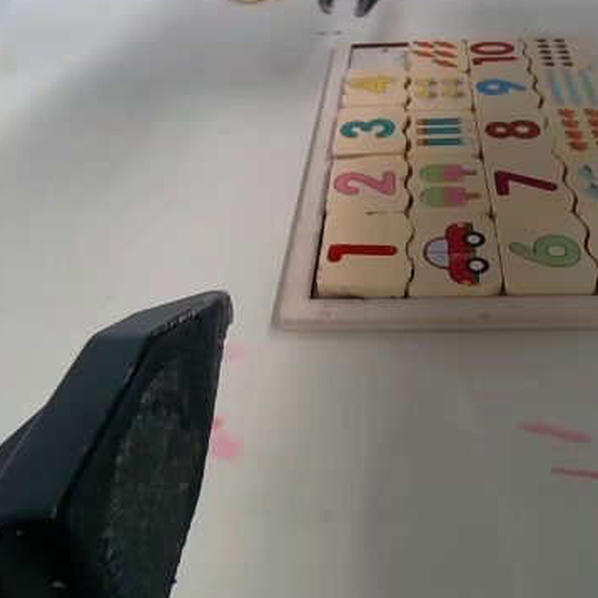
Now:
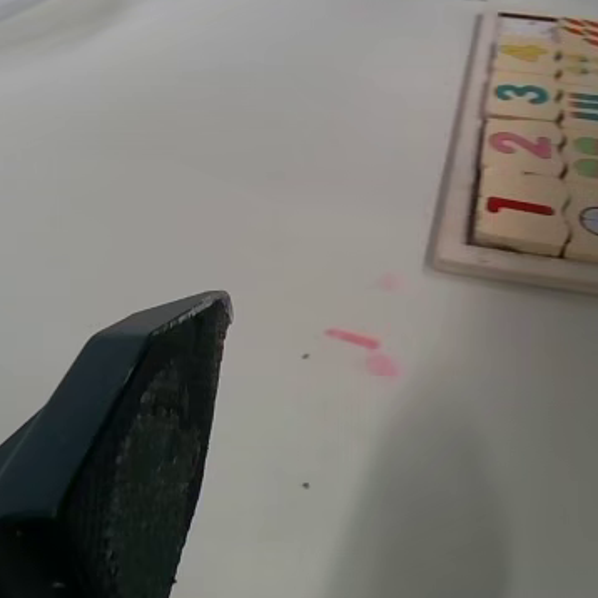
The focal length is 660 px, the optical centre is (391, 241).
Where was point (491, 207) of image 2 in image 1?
[333, 256]
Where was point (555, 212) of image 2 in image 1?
[398, 251]
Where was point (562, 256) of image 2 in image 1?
[405, 296]
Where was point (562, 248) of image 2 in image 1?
[405, 287]
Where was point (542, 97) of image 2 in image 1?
[388, 129]
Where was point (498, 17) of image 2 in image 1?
[351, 50]
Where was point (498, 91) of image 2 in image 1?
[345, 129]
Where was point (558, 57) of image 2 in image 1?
[407, 84]
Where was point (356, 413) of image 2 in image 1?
hidden
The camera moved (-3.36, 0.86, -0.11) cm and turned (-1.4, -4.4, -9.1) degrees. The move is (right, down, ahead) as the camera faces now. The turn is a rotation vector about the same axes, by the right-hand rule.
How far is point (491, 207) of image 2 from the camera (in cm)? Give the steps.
Same point in image 1: (333, 256)
Lens distortion: small
Without the rotation = (333, 256) rotated by (1.4, 4.4, 9.1) degrees = (383, 235)
Disparity in x = 383 − 491 = -108 px
Pixels from centre = 383 − 391 = -8 px
Depth = (focal length × move right − pixels from centre × move ahead) ÷ disparity = (660 × (-3.36) − (-8) × (-0.11)) ÷ (-108) = (-2217.6 − 0.88) ÷ (-108) = -2218.48 ÷ (-108) = 20.5 cm
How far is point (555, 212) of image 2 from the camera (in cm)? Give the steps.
Same point in image 1: (398, 251)
Lens distortion: small
Without the rotation = (398, 251) rotated by (1.4, 4.4, 9.1) degrees = (448, 240)
Disparity in x = 448 − 555 = -107 px
Pixels from centre = 448 − 391 = 57 px
Depth = (focal length × move right − pixels from centre × move ahead) ÷ disparity = (660 × (-3.36) − 57 × (-0.11)) ÷ (-107) = (-2217.6 − (-6.27)) ÷ (-107) = -2211.33 ÷ (-107) = 20.7 cm
